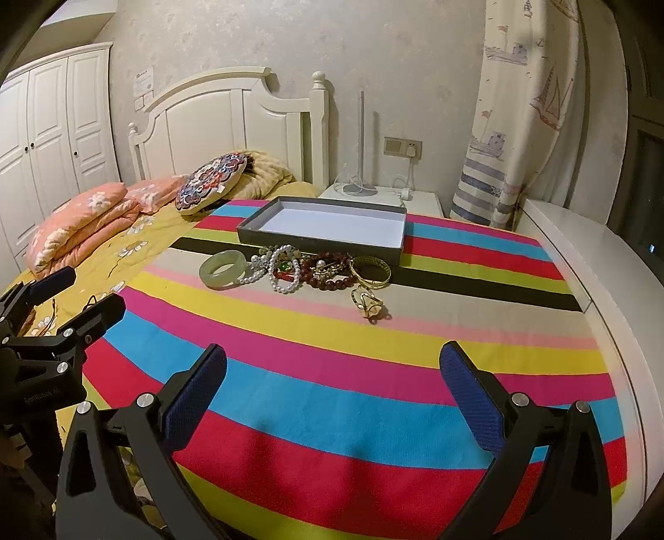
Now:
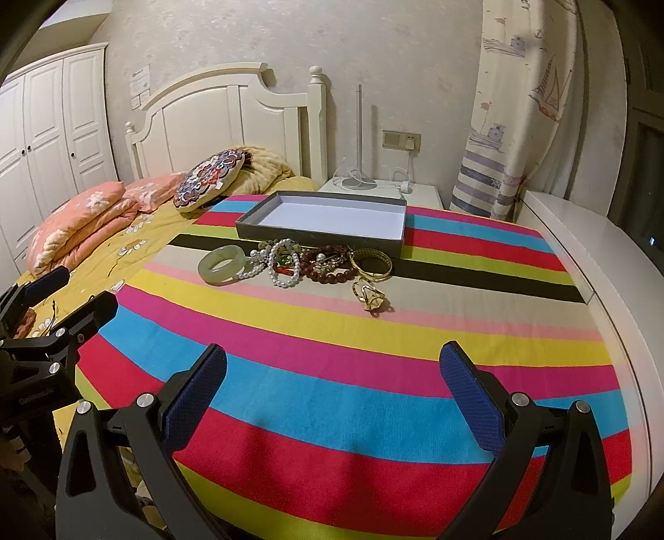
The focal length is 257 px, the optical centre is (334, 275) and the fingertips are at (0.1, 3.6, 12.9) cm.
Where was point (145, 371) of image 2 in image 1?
[145, 372]
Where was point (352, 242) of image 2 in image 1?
[352, 249]
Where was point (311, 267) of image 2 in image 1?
[311, 274]
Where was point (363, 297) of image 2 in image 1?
[362, 304]
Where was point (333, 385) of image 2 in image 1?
[329, 390]
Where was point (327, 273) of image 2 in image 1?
[326, 280]
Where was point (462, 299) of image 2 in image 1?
[459, 307]
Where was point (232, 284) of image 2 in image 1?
[233, 289]
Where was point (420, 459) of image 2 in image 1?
[413, 464]
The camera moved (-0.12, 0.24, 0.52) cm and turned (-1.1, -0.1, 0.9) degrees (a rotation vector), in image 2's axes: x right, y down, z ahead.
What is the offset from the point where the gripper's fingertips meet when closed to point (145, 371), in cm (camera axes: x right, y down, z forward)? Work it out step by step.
In image 1: (145, 372)
Lens distortion: too large to triangulate
Estimated depth ≈ 22.2 cm
Right of the camera ≈ -21.8 cm
Down from the camera ≈ 11.0 cm
Offset = (right, down, depth) - fingertips = (-21.8, 11.0, 22.2) - (0.1, 3.6, 12.9) = (-21.9, 7.4, 9.3) cm
Between the fingers? no
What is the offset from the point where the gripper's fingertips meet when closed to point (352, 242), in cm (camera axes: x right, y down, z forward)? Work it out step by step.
In image 1: (352, 249)
Lens distortion: small
With the camera's turn undone = (352, 249) rotated by (1.1, 0.1, -0.9) degrees = (352, 244)
Shift in y = 244 - 242 = 2 px, too small to triangulate
Estimated depth ≈ 38.0 cm
Right of the camera = (x - centre x) * depth / focal length = (352 - 334) * 38.0 / 257 = 2.7 cm
Down from the camera = (y - centre y) * depth / focal length = (242 - 275) * 38.0 / 257 = -4.9 cm
Offset = (right, down, depth) - fingertips = (2.7, -4.9, 38.0) - (0.1, 3.6, 12.9) = (2.6, -8.5, 25.1) cm
Between the fingers? no
